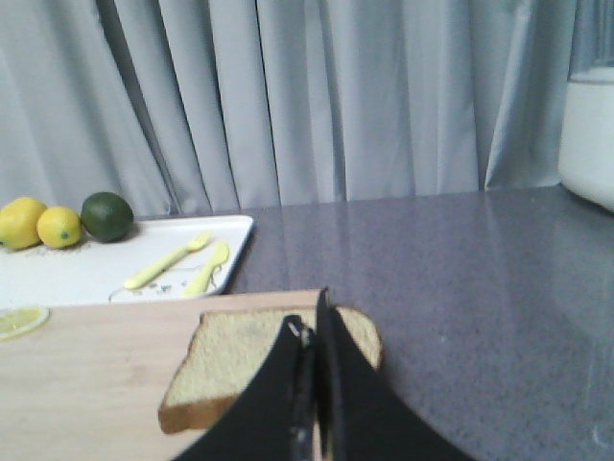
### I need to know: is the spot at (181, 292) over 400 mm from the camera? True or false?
true

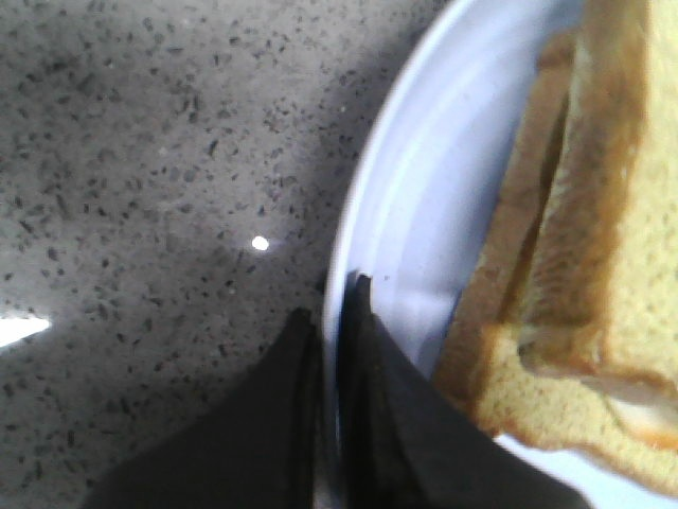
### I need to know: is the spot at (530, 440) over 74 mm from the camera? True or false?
true

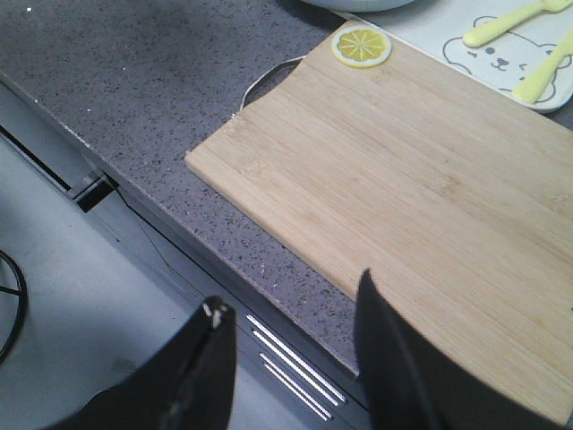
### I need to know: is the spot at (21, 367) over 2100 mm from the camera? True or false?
false

